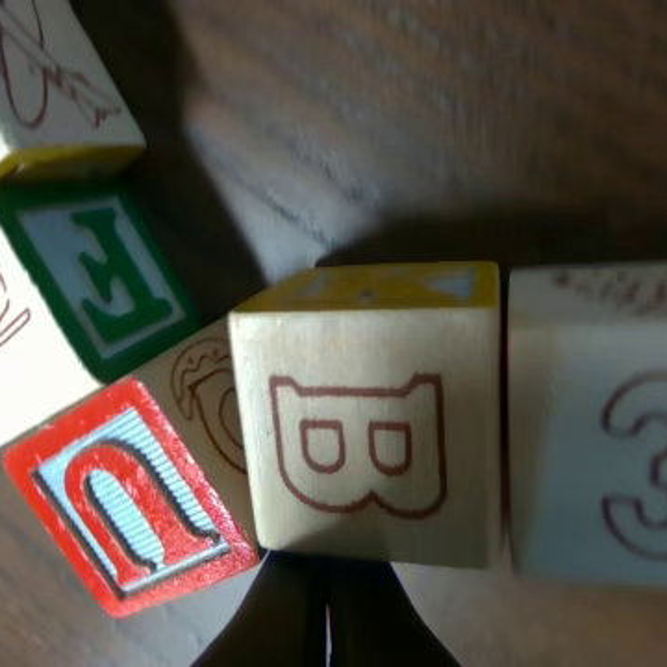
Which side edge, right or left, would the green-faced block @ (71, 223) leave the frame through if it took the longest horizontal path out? right
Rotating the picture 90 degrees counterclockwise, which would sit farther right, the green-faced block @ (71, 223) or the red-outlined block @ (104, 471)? the red-outlined block
